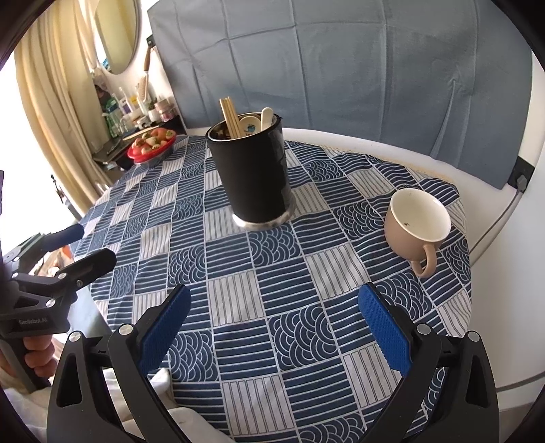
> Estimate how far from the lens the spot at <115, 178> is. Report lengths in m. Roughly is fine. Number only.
1.02
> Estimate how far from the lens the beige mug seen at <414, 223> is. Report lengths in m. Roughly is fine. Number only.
0.27
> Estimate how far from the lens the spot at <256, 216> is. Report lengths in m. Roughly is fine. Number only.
0.33
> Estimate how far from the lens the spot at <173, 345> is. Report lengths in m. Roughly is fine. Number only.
0.23
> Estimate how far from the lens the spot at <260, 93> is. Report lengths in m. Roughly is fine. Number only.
0.53
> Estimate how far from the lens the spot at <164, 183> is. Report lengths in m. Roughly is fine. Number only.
0.51
